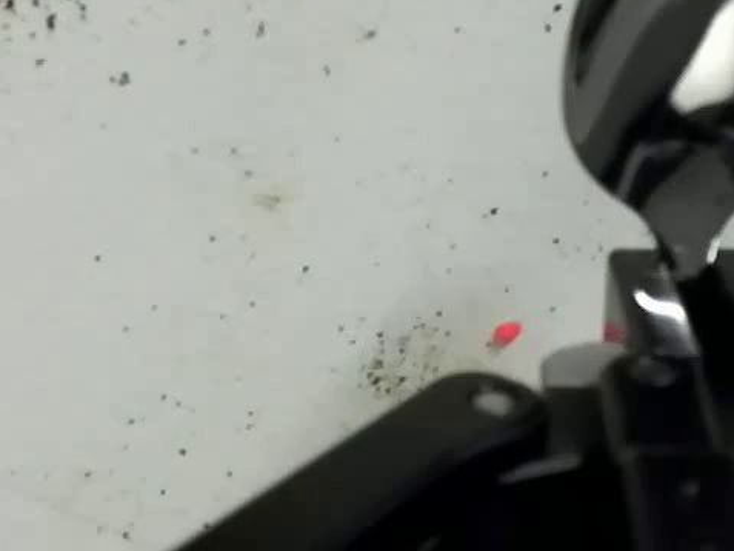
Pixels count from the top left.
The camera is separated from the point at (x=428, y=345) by 0.256 metres.
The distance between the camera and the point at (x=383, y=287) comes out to 0.247 metres.
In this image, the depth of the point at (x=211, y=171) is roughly 0.227 metres.
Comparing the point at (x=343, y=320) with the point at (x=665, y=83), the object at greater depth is the point at (x=343, y=320).
